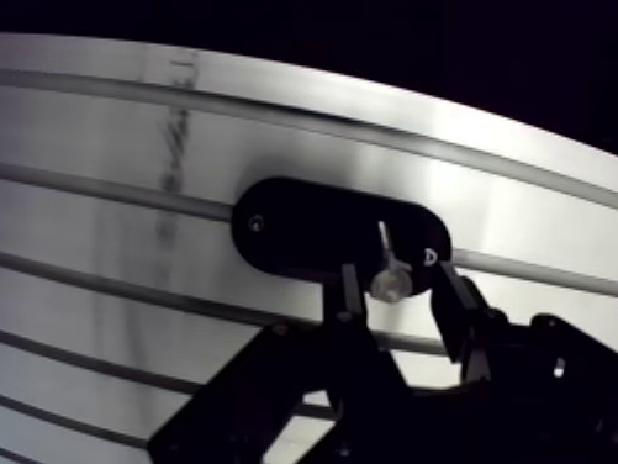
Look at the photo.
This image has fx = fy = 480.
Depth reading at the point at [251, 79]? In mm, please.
209
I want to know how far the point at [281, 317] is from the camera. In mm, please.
238
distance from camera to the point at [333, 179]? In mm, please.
220
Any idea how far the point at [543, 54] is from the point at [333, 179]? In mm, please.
127
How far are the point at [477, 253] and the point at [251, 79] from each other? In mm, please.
142
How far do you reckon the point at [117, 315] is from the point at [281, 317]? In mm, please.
87
